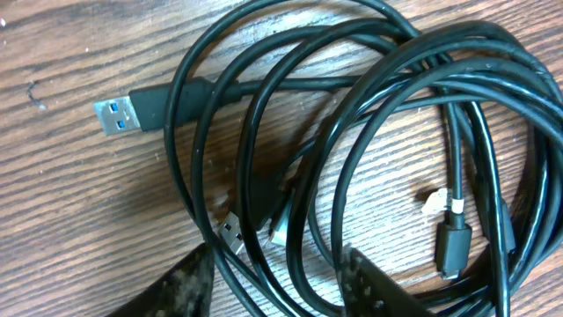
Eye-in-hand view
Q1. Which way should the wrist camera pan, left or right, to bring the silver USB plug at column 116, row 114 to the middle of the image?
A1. left

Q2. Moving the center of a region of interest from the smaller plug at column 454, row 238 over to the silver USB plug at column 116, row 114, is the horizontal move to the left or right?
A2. left

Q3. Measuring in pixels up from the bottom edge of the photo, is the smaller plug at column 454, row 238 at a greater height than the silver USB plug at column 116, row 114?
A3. no

